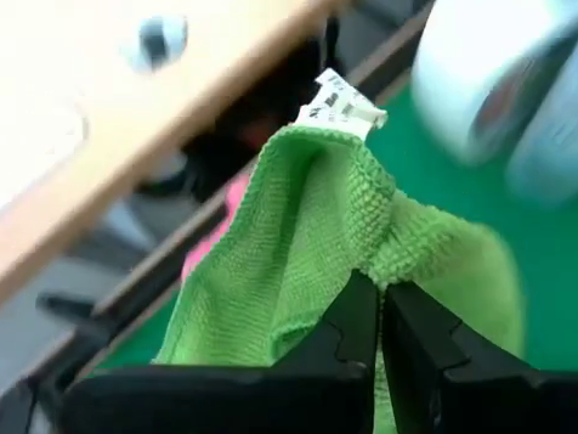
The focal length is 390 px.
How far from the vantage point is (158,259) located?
353 millimetres

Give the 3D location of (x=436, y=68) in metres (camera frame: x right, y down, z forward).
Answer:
(0.102, -0.102, 0.263)

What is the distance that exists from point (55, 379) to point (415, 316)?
34.9cm

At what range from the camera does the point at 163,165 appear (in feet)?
1.30

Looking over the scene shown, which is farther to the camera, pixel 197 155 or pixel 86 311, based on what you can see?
pixel 197 155

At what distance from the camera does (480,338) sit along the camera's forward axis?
63mm

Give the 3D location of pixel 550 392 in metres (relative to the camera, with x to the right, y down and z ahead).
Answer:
(0.023, 0.015, 0.032)

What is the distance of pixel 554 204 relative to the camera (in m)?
0.29

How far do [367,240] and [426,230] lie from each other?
0.01m

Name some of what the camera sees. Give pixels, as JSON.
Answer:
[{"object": "green towel", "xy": [304, 243]}]

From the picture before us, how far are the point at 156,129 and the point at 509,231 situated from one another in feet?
1.08

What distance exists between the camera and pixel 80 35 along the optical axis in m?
0.46

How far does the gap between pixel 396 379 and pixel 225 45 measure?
0.39 meters

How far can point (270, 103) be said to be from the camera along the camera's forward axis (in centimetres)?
40.8

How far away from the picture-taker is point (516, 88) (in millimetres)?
240

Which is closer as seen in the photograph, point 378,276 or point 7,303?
point 378,276

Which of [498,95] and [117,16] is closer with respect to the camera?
[498,95]

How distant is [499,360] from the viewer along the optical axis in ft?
0.19
